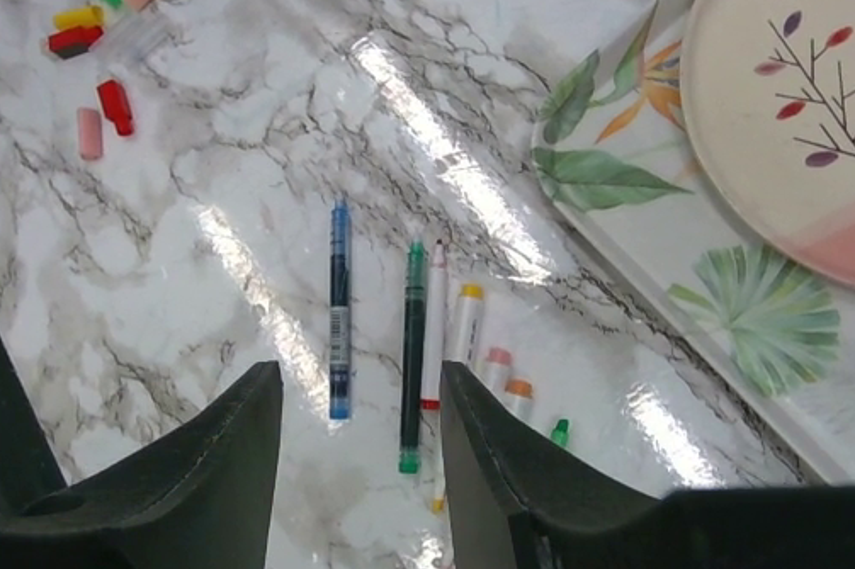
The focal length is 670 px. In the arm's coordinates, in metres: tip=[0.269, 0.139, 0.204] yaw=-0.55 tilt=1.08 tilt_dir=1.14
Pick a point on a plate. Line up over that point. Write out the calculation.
Plate: at (842, 101)
Spot straight below the gripper: (464, 401)
Offset right in the picture ≈ 0.177 m
Offset up in the picture ≈ 0.128 m
Picture right, in the arm's axes = (cos(yaw), sin(yaw)) = (cos(-0.55), sin(-0.55)) = (0.853, -0.523)
Picture up, in the arm's axes = (-sin(yaw), cos(yaw)) = (0.523, 0.853)
Move = offset right * picture right + offset up * picture up = 0.177 * (0.853, -0.523) + 0.128 * (0.523, 0.853) = (0.218, 0.017) m
New position = tip + move = (0.269, 0.139) + (0.218, 0.017) = (0.487, 0.156) m
Distance to move = sqrt(0.218^2 + 0.017^2) = 0.219 m
Already lined up (within 0.02 m)? 0.219 >= 0.02, so no
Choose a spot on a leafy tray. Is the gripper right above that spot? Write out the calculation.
Leafy tray: at (638, 202)
Spot straight below the gripper: (464, 401)
Offset right in the picture ≈ 0.088 m
Offset up in the picture ≈ 0.092 m
Picture right, in the arm's axes = (cos(yaw), sin(yaw)) = (cos(-0.55), sin(-0.55)) = (0.853, -0.523)
Picture up, in the arm's axes = (-sin(yaw), cos(yaw)) = (0.523, 0.853)
Move = offset right * picture right + offset up * picture up = 0.088 * (0.853, -0.523) + 0.092 * (0.523, 0.853) = (0.123, 0.032) m
New position = tip + move = (0.269, 0.139) + (0.123, 0.032) = (0.392, 0.171) m
Distance to move = sqrt(0.123^2 + 0.032^2) = 0.127 m
Lined up (within 0.02 m)? 0.127 >= 0.02, so no
